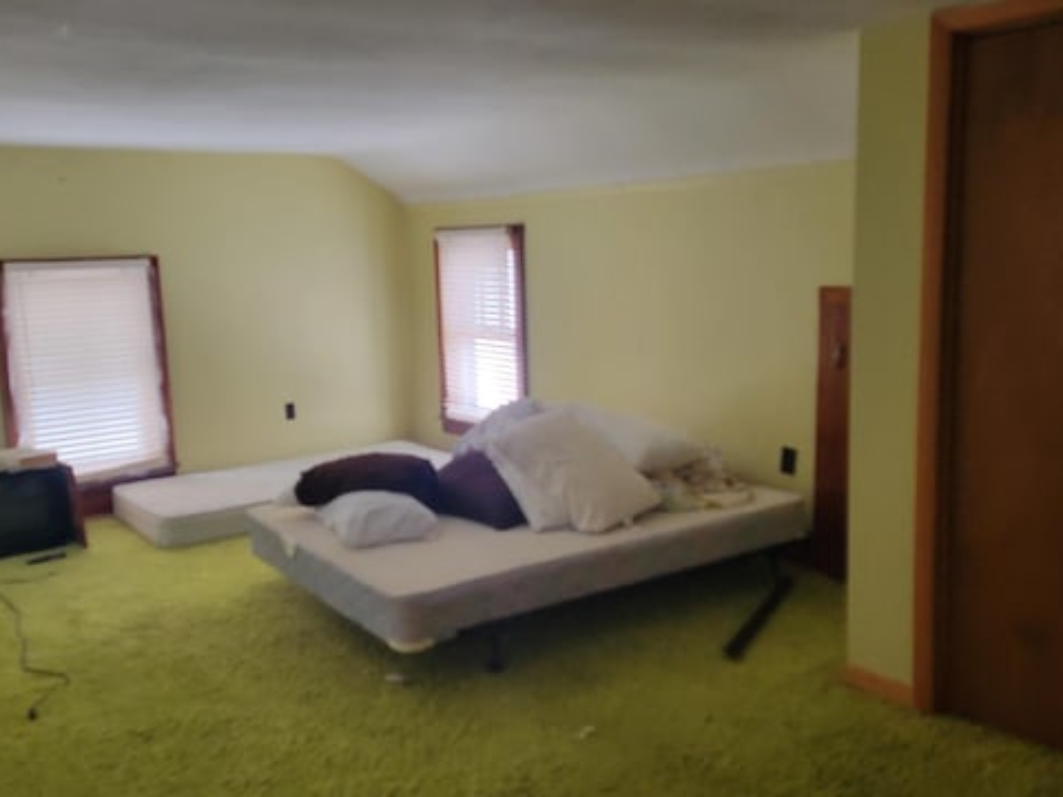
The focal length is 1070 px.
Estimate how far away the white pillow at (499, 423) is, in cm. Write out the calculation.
Endpoints: (453, 455), (543, 402)
Real size ≈ 42.7 cm
Apparent size = √((543 − 453)² + (455 − 402)²) = 104 px
Distance from the camera = focal length × real size ÷ apparent size = 1070 × 42.7 ÷ 104 = 439.3 cm
